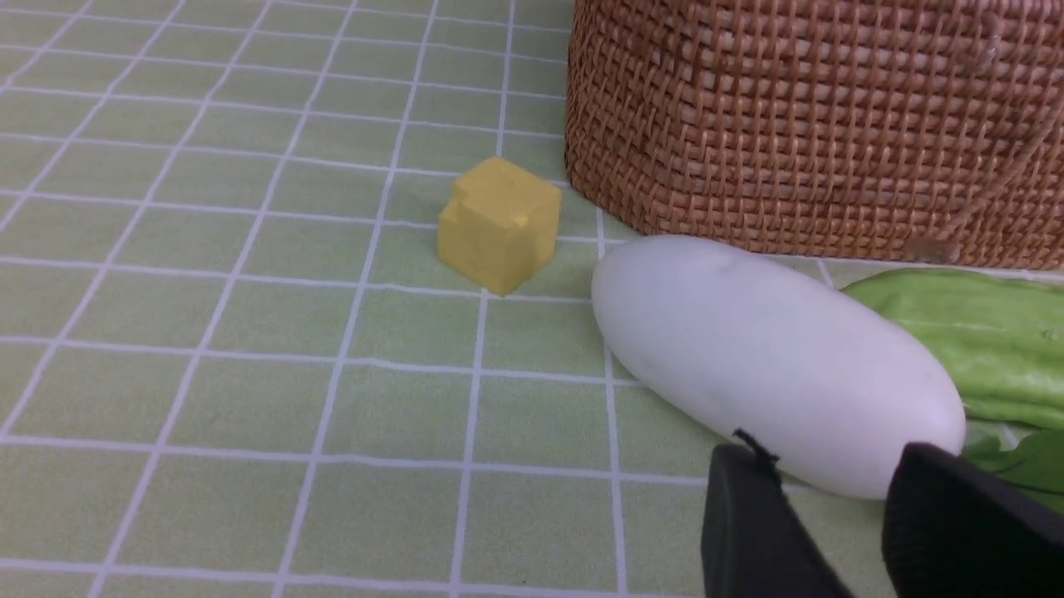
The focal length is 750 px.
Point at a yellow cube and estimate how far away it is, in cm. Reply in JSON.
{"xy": [499, 225], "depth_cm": 26.6}
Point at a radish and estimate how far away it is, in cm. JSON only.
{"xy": [773, 365], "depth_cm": 21.1}
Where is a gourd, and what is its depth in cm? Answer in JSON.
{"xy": [972, 331], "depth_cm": 23.5}
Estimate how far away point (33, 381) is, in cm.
24.2
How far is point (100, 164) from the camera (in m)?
0.324
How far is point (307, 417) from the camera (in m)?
0.242
